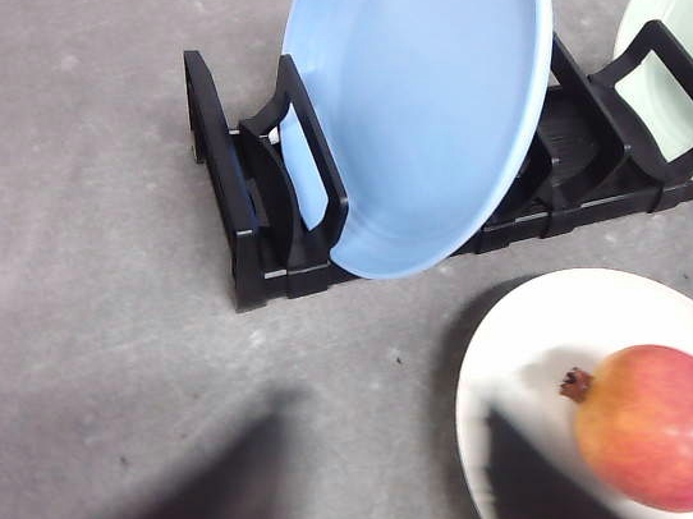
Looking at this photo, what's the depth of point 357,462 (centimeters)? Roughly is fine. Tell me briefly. Measured from the camera, point 357,462 is 30 cm away.
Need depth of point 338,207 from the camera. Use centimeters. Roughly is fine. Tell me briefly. Point 338,207 is at a depth of 29 cm.
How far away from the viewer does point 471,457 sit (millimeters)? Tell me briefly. In this image, the depth of point 471,457 is roughly 99 mm.
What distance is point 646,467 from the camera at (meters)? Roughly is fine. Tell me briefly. Point 646,467 has a depth from the camera of 0.26 m.
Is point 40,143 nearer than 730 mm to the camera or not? Yes
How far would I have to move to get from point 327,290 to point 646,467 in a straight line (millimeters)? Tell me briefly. In the real scene, point 327,290 and point 646,467 are separated by 188 mm, point to point.
